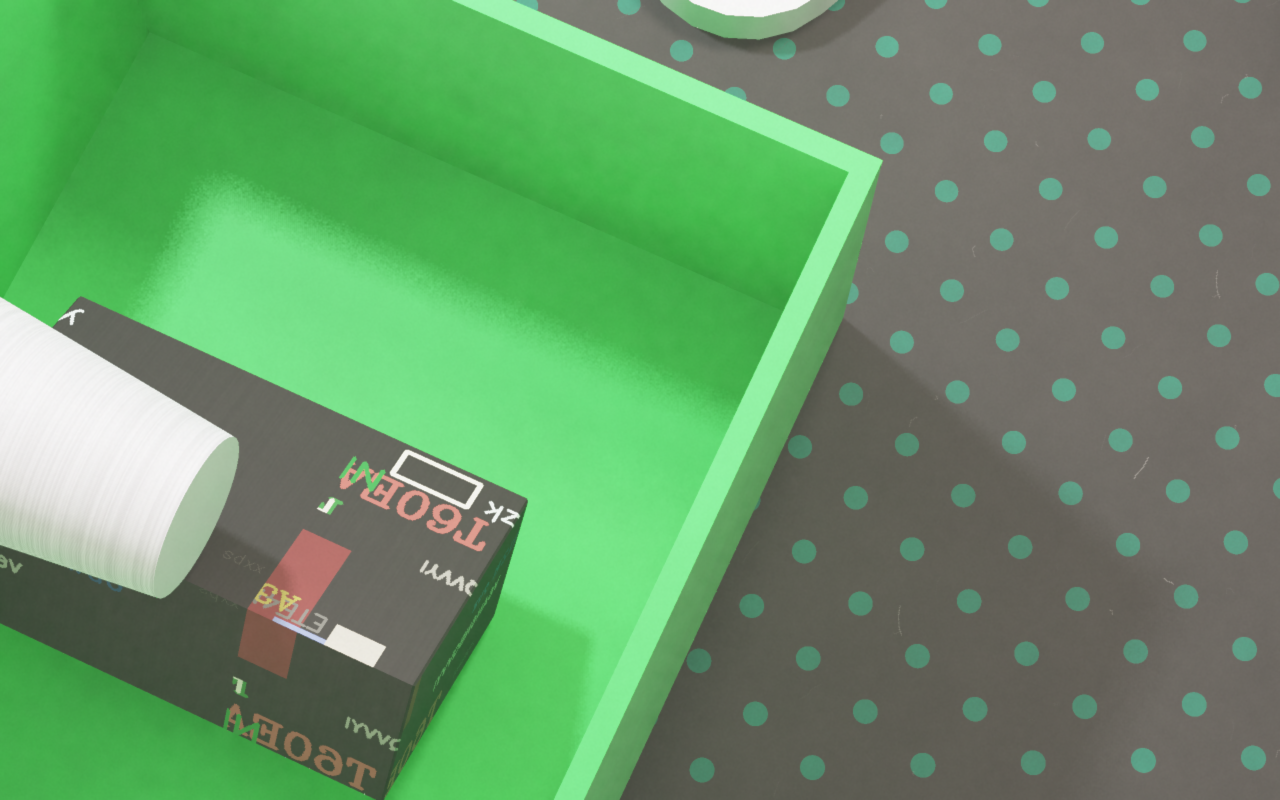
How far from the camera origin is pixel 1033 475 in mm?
1042

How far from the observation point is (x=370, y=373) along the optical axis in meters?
1.049

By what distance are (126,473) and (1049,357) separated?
1.220 ft

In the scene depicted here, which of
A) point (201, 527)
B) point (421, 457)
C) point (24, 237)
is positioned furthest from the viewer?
point (24, 237)

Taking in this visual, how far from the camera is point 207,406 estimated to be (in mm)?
972

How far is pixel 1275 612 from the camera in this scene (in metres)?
1.029

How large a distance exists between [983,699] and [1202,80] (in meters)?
0.260

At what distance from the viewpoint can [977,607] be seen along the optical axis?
1.029 m

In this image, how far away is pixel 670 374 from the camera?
1.049m

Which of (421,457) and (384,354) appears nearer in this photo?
(421,457)

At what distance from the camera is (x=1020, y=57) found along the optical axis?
3.567ft

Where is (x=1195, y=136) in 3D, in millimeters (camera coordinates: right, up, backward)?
(215, 102, -1079)

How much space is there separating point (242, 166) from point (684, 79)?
0.238 m

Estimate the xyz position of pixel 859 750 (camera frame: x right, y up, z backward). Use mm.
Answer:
(80, -128, -1014)

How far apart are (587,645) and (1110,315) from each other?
23.6cm

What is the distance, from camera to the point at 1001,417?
104.8 cm

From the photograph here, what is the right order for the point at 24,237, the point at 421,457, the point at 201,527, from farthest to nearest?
1. the point at 24,237
2. the point at 421,457
3. the point at 201,527

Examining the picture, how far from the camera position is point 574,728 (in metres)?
1.013

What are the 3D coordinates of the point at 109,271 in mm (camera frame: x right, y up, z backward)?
(-202, 49, -1059)

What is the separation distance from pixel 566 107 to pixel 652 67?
0.060 m

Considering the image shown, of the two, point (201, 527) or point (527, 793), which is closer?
point (201, 527)

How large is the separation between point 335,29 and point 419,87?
38 mm
